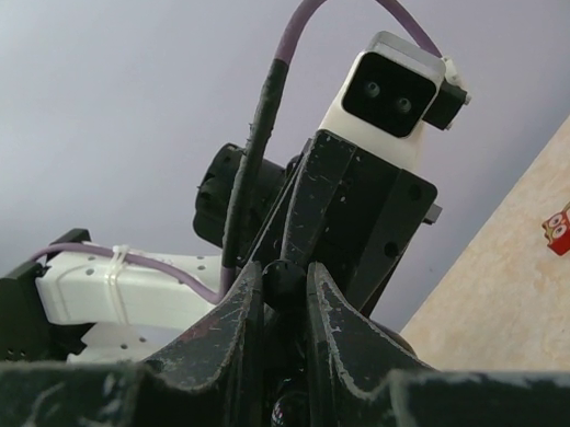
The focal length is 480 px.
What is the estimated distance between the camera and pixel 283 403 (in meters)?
0.149

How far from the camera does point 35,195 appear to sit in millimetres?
749

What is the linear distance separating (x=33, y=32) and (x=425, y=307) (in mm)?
726

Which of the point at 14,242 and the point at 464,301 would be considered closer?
the point at 464,301

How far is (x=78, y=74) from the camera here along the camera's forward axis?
29.02 inches

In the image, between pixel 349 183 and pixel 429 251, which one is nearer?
pixel 349 183

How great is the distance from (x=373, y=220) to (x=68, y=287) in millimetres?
293

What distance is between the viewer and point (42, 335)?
41.5 cm

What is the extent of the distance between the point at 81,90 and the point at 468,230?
25.67 inches

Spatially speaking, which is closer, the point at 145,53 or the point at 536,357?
the point at 536,357

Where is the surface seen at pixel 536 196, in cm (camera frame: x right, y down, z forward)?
(34.2, -2.3, 62.8)

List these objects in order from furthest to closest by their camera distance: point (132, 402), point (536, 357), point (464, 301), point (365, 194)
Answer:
point (464, 301) > point (536, 357) > point (365, 194) > point (132, 402)

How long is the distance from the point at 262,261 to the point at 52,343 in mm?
287

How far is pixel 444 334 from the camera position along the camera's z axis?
0.599 meters

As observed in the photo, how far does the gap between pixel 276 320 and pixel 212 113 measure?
0.636m

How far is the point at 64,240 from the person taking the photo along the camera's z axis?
446mm

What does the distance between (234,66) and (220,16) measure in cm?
7.8

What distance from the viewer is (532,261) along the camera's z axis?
21.15 inches

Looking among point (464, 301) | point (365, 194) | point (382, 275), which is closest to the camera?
point (382, 275)

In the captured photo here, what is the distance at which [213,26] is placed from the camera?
73.5cm

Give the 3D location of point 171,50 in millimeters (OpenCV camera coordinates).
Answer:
(-175, -252, 737)

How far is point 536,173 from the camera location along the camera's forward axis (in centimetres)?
66.8

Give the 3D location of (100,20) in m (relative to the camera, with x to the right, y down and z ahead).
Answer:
(-0.283, -0.298, 0.731)
